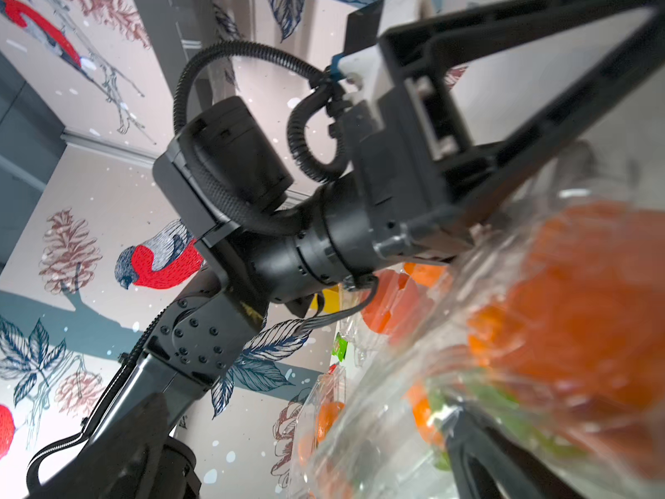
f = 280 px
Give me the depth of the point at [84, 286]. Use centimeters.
approx. 72 cm
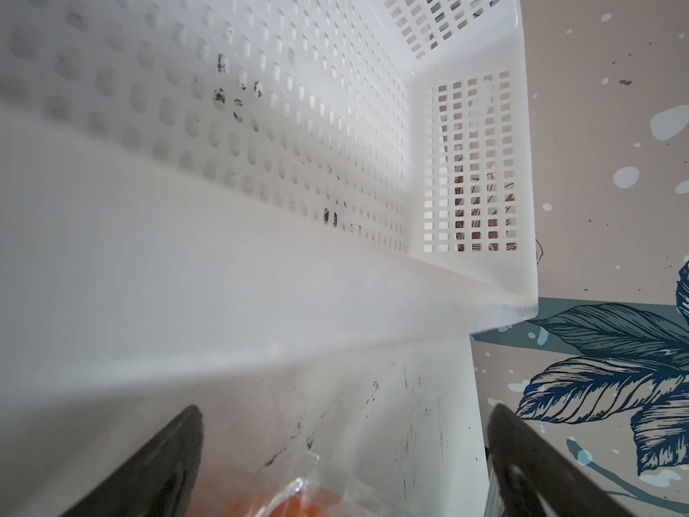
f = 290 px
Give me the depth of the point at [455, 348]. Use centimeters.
approx. 40 cm
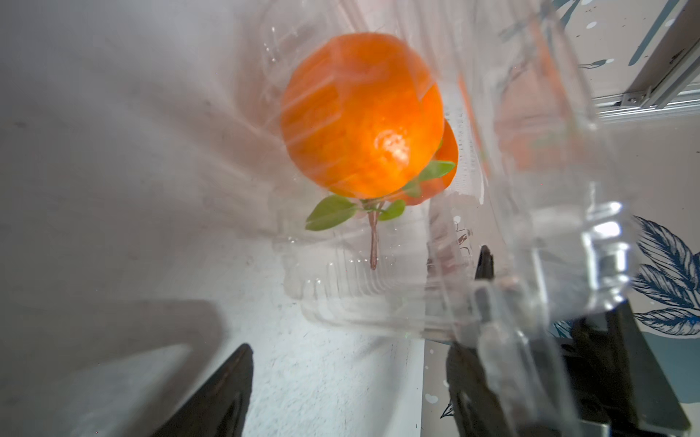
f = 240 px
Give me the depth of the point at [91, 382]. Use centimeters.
approx. 7 cm
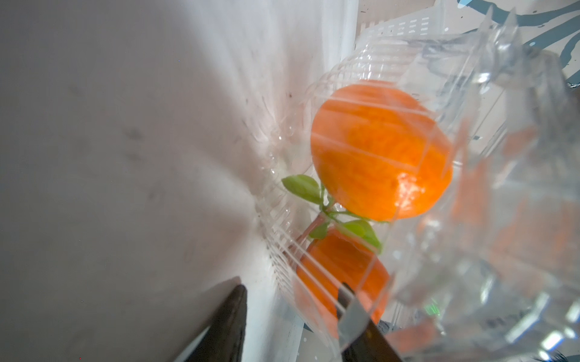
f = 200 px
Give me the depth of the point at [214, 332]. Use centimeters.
approx. 7 cm
